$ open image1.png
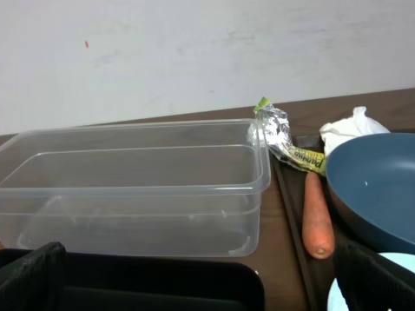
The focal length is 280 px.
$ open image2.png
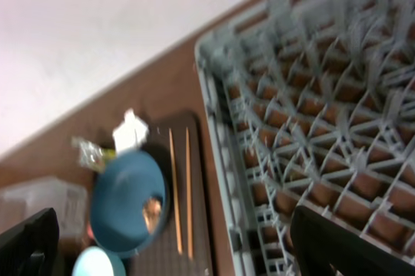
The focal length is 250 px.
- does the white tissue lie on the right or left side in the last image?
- Left
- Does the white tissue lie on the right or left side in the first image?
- Right
